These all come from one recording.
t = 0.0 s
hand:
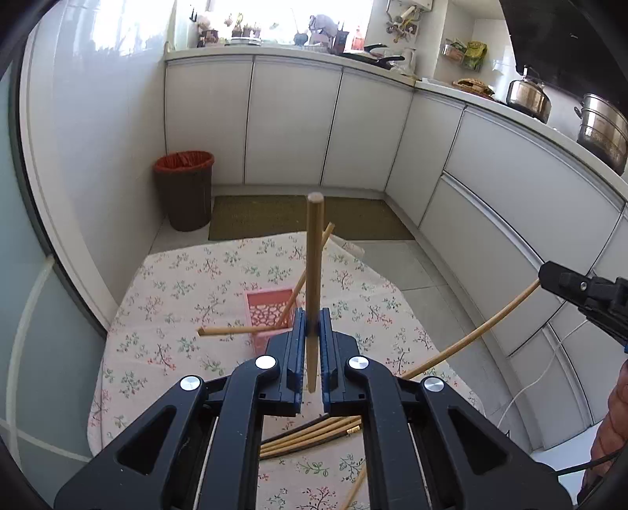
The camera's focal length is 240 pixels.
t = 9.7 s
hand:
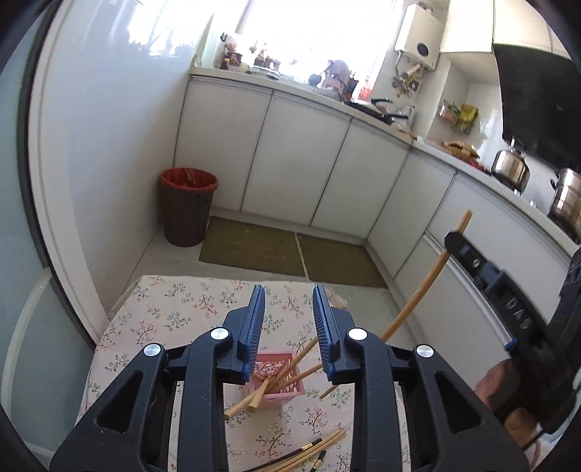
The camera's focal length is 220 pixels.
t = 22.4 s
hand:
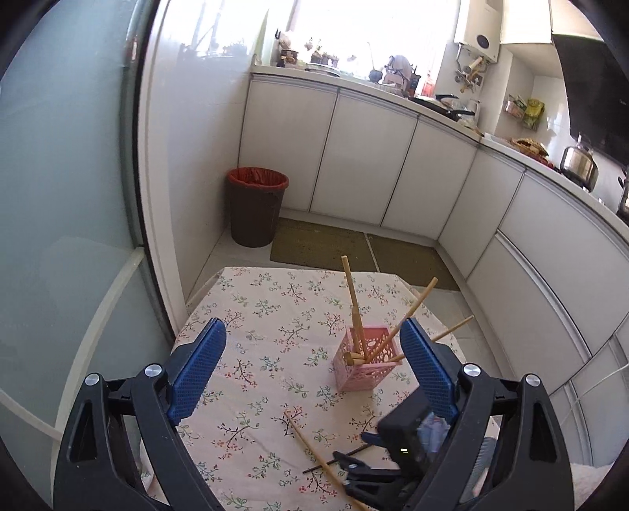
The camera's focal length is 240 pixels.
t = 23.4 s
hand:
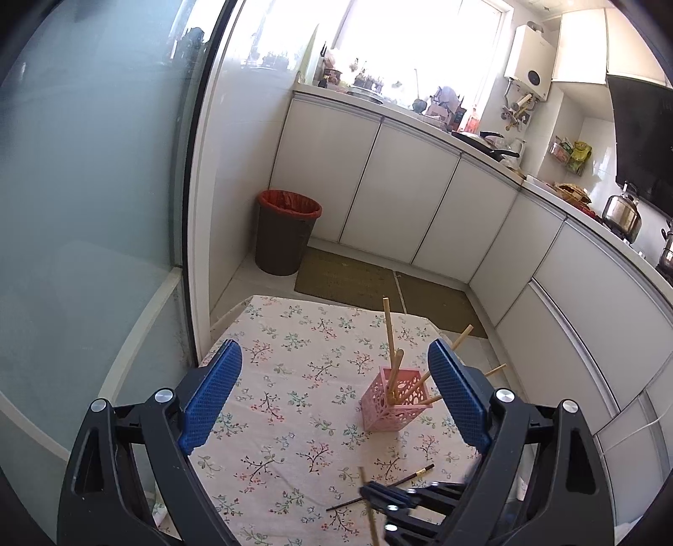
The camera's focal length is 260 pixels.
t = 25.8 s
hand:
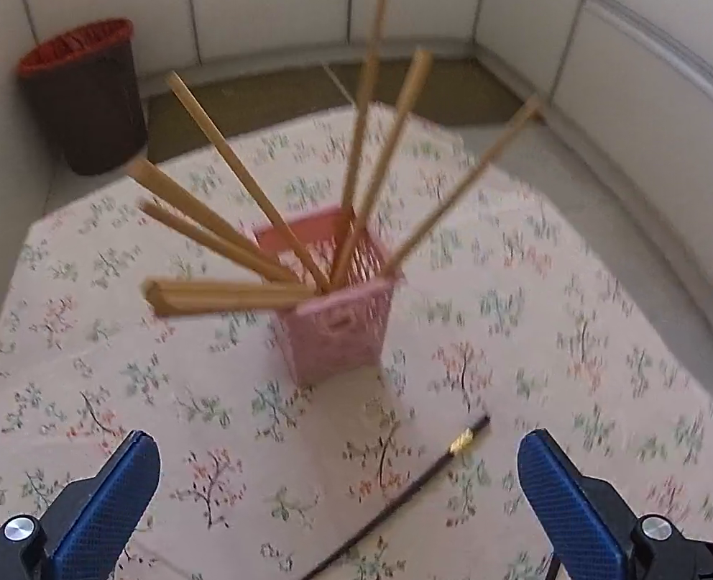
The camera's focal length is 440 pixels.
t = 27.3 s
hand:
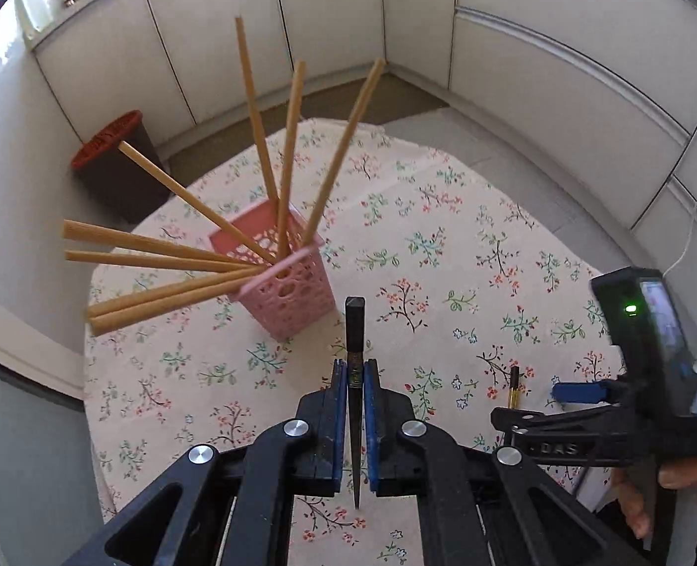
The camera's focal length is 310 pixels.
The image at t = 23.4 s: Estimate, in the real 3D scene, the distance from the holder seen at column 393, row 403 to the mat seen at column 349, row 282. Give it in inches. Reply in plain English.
Estimated: 35 inches.
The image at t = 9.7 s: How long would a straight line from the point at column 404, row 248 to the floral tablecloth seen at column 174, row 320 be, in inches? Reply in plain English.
The distance is about 42 inches.
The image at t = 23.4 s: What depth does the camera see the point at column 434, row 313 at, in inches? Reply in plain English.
Maybe 48 inches.
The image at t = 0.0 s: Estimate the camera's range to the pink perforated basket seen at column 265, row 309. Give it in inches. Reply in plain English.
Maybe 14 inches.
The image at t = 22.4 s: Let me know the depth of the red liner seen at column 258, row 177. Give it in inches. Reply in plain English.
About 42 inches.
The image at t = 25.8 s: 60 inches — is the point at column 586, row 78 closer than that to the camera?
Yes.
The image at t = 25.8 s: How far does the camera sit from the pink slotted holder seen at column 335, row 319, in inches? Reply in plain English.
11 inches, roughly.
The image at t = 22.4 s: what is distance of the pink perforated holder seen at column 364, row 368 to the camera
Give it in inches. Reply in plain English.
It's about 13 inches away.
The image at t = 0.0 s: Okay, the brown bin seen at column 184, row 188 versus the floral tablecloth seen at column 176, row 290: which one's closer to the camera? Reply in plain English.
Going with the floral tablecloth.
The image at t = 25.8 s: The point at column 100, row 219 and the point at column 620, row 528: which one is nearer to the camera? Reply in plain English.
That's the point at column 620, row 528.
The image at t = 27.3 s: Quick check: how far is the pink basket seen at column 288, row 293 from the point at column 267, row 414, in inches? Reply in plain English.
Roughly 4 inches in a straight line.
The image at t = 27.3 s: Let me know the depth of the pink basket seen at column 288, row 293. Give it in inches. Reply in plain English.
The pink basket seen at column 288, row 293 sits about 9 inches away.
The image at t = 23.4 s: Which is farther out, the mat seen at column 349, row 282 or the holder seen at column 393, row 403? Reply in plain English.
The mat sits farther back.
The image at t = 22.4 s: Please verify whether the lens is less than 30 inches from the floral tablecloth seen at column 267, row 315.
Yes.
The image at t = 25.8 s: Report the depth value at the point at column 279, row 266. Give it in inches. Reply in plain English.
Estimated at 10 inches.
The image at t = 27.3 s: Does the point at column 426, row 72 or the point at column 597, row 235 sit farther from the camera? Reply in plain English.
The point at column 426, row 72 is the farther one.
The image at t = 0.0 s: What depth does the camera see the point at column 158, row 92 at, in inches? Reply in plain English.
Close to 27 inches.
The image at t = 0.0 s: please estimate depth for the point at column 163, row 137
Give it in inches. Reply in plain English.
About 34 inches from the camera.
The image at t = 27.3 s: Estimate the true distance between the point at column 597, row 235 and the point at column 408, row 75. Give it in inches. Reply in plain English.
About 37 inches.
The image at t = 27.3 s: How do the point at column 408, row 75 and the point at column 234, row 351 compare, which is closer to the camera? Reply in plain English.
Closer: the point at column 234, row 351
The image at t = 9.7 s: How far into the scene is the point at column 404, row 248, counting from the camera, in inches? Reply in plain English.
I'd say 42 inches.
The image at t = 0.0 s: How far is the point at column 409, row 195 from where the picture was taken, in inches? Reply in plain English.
Its depth is about 46 inches.
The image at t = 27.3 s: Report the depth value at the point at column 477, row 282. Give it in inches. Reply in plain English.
About 12 inches from the camera.
